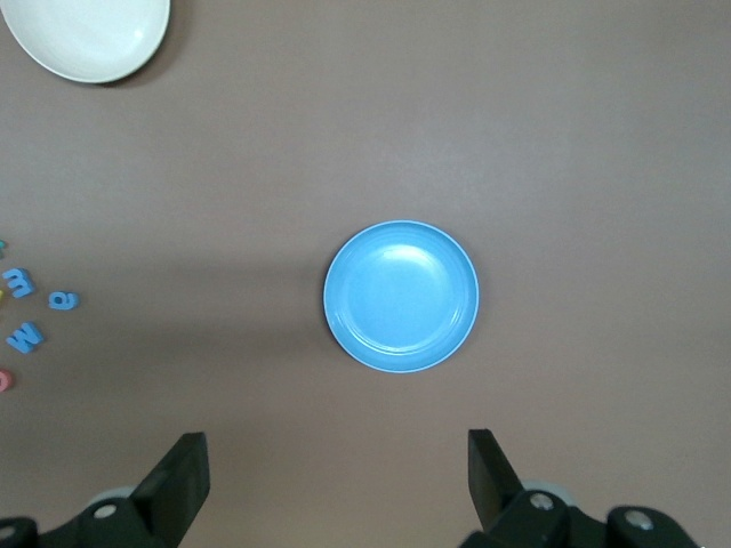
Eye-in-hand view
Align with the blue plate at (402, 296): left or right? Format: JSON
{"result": "right"}
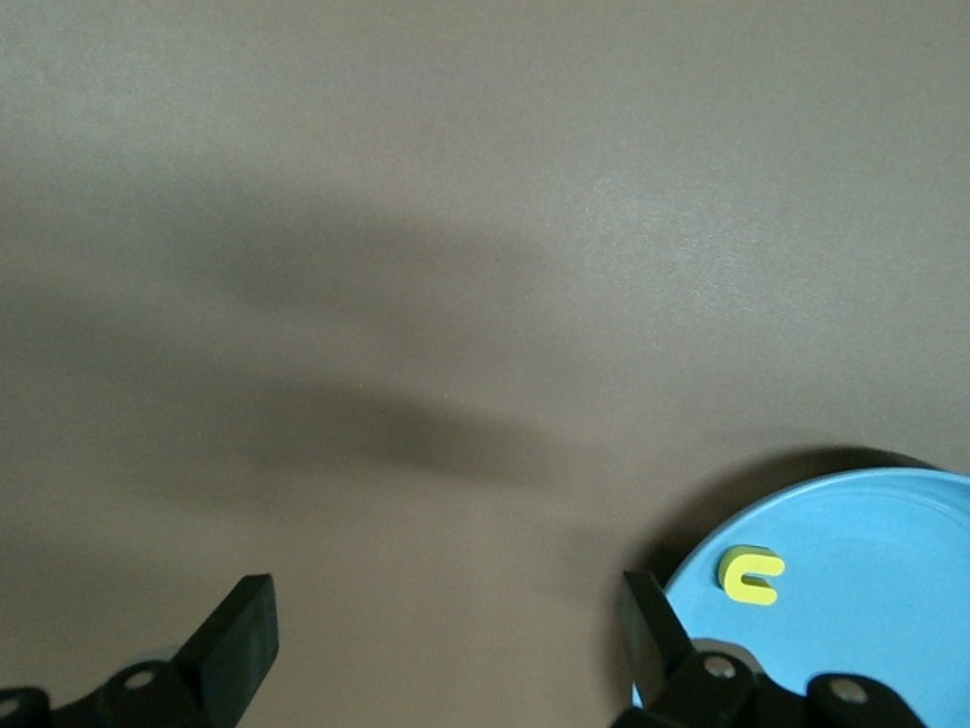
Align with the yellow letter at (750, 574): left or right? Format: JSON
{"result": "right"}
